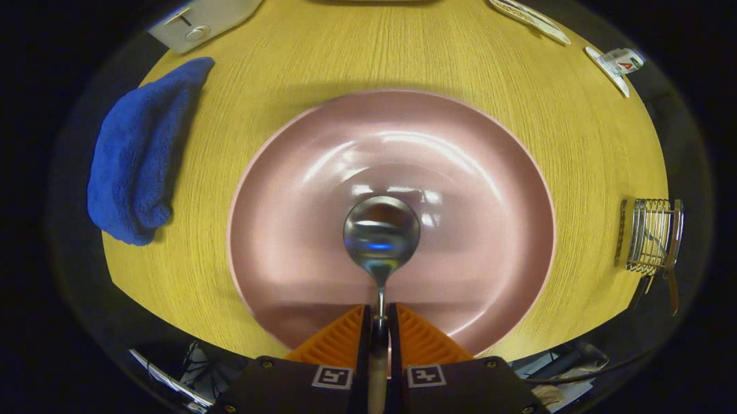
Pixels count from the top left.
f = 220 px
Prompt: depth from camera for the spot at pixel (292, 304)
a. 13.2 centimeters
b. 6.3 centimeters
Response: a

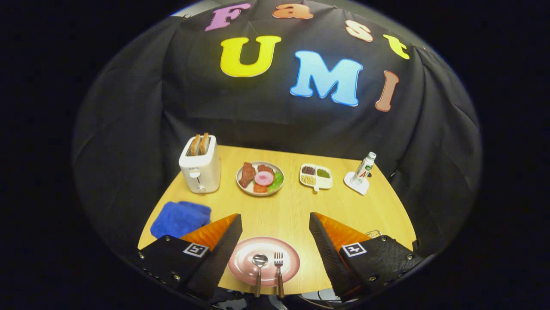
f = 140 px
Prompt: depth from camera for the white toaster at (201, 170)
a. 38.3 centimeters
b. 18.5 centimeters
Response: a

